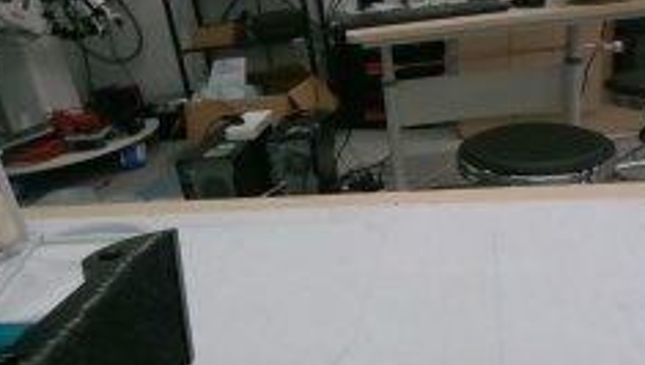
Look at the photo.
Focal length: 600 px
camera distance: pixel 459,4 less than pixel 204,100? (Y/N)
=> Y
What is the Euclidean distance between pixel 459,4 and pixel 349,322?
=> About 1.4m.
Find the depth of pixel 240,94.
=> It's 2.7m away.
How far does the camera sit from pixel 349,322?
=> Pixel 349,322 sits about 0.3m away.
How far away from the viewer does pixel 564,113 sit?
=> It's 1.9m away.
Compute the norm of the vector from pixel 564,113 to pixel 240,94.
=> Around 1.4m, point to point.
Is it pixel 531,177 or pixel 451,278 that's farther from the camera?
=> That would be pixel 531,177.
